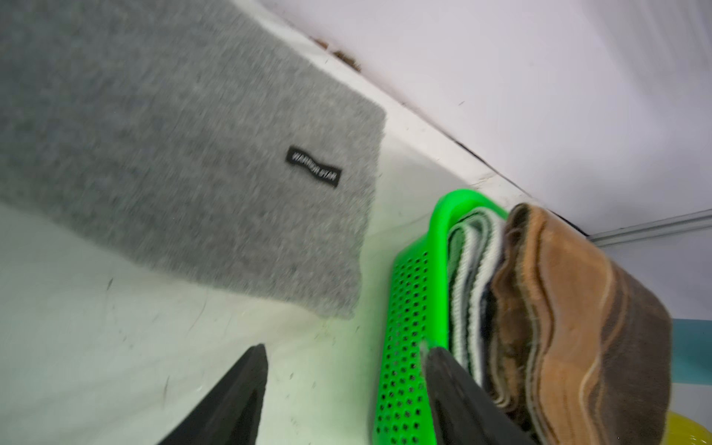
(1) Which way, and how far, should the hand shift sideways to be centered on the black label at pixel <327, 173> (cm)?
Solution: left: 2.1 cm
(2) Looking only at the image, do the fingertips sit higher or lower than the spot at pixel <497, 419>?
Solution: higher
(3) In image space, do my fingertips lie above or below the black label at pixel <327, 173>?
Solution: below
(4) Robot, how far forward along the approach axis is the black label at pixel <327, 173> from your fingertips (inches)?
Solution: 5.7 in
